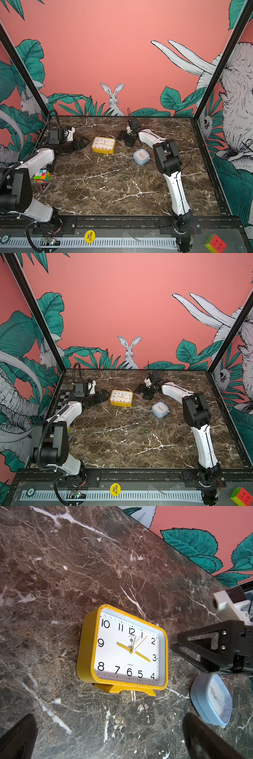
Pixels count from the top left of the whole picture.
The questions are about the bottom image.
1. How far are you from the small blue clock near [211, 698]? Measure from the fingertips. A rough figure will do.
Around 0.33 m.
